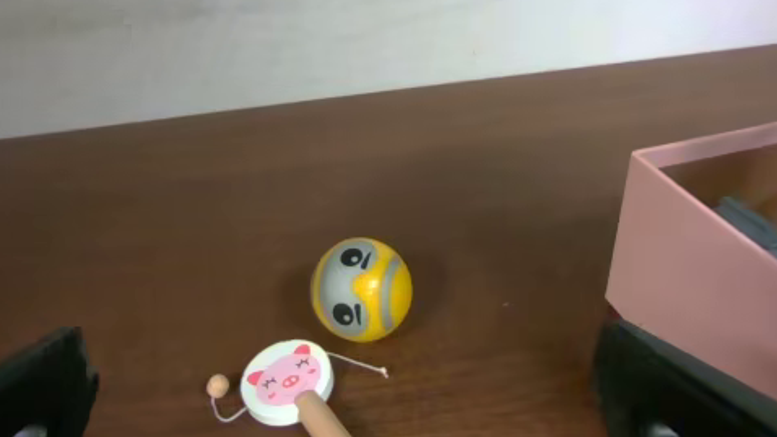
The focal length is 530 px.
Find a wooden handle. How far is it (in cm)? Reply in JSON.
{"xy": [322, 424], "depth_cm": 25.5}
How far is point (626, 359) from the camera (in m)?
0.09
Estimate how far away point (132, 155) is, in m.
0.57
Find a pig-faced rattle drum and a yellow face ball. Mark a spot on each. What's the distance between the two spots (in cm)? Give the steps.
Pig-faced rattle drum: pixel (286, 382), depth ≈ 28.0 cm
Yellow face ball: pixel (363, 276), depth ≈ 28.1 cm
Offset across the image ≈ 6.9 cm
Depth offset = 28.1 − 28.0 = 0.1 cm
Total distance = √(offset across the image² + depth offset²) = √(6.9² + 0.1²) = 6.9 cm
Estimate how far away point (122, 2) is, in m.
0.58
